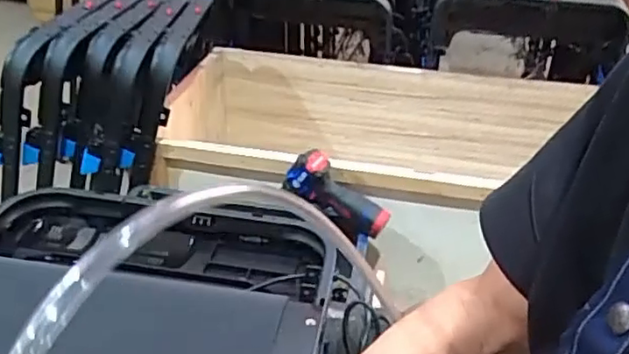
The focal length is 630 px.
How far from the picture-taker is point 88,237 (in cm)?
90.8

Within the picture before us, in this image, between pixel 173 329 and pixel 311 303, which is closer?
pixel 173 329

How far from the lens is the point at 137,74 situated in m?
1.234

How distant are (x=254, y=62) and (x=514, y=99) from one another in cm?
74.5

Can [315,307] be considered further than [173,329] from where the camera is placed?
Yes

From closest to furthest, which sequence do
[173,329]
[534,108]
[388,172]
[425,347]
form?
1. [425,347]
2. [173,329]
3. [388,172]
4. [534,108]

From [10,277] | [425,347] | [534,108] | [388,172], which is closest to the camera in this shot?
[425,347]

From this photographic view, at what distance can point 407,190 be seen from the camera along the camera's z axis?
121.2cm

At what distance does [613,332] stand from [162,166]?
107.5 cm

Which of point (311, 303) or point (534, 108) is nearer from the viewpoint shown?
point (311, 303)

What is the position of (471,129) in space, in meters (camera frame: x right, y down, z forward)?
(0.451, -0.137, 1.802)

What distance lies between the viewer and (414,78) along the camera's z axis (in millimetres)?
1751

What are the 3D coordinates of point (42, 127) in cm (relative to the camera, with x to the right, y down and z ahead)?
(-52.1, -9.5, 120.2)

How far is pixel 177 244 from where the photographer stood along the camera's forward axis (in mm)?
879

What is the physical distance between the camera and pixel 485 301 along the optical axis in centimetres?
42.1

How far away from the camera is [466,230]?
4.085 ft

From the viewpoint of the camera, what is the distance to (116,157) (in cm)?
122.3

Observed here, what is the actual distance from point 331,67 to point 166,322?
1272 millimetres

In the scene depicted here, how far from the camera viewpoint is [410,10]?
1.958 meters

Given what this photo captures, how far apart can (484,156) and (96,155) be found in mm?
1095

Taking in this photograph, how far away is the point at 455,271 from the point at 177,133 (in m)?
0.776

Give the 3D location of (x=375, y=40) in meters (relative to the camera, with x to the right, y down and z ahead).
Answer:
(0.180, -0.403, 1.857)

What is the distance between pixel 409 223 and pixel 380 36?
2.615 ft
